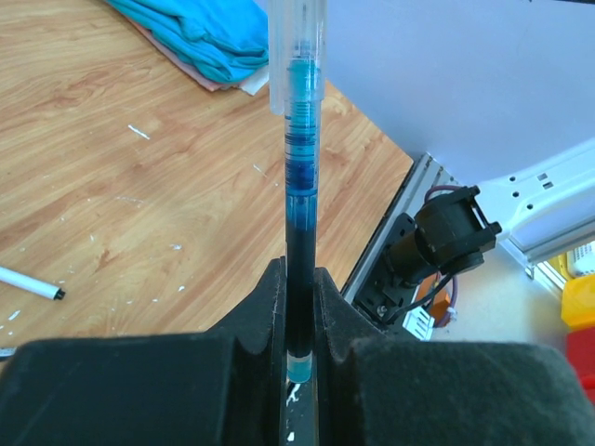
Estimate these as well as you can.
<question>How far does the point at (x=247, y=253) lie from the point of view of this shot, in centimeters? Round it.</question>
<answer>around 40 cm</answer>
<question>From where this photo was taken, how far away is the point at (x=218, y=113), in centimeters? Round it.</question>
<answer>around 48 cm</answer>
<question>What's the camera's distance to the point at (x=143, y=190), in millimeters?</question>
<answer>around 371 mm</answer>
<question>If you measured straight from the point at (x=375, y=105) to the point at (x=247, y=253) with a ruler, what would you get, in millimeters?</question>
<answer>around 457 mm</answer>
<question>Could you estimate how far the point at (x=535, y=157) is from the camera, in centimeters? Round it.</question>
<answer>around 64 cm</answer>
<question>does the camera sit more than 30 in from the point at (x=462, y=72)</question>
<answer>no</answer>
